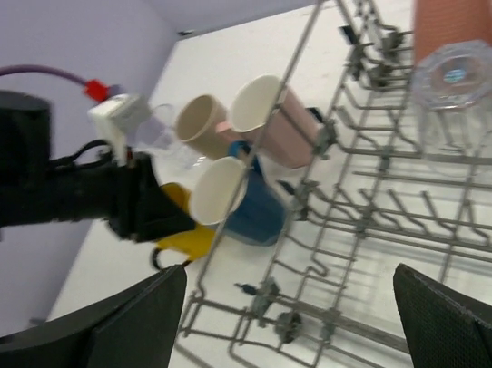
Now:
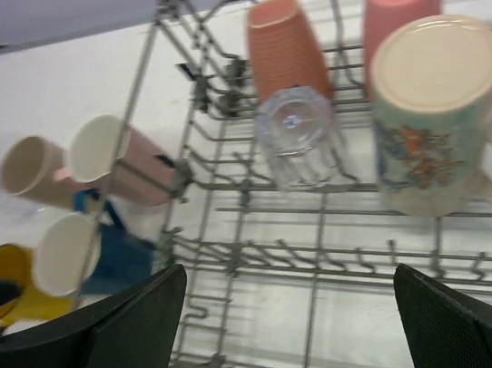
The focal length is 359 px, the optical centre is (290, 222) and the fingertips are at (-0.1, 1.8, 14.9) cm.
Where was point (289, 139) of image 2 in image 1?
[448, 94]
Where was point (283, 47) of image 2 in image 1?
[454, 8]
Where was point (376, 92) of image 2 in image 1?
out of view
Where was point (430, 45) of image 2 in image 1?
out of view
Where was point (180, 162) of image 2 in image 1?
[327, 121]
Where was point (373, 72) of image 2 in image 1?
out of view
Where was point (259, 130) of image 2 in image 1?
[414, 86]
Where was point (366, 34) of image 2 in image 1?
out of view
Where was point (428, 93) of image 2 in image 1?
out of view
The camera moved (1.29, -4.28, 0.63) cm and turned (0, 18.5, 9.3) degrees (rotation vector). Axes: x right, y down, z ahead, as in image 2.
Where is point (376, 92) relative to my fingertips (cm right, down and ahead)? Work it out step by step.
Match in image 1: out of view, so can't triangulate
Depth ≈ 21.6 cm
Right of the camera = (x − centre x) × depth ÷ focal length = (376 − 290) × 21.6 ÷ 359 = 5.2 cm
Down from the camera = (y − centre y) × depth ÷ focal length = (92 − 222) × 21.6 ÷ 359 = -7.8 cm
From the fingertips = (right, down, depth) − fingertips = (5.2, -7.8, 21.6) − (-0.1, 1.8, 14.9) = (5.3, -9.6, 6.7) cm
Between the fingers? no
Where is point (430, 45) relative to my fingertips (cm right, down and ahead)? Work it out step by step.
Match in image 1: out of view, so can't triangulate
Depth ≈ 21.3 cm
Right of the camera ≈ 8.5 cm
Down from the camera ≈ -10.6 cm
From the fingertips = (right, down, depth) − fingertips = (8.5, -10.6, 21.3) − (-0.1, 1.8, 14.9) = (8.6, -12.4, 6.4) cm
Between the fingers? no
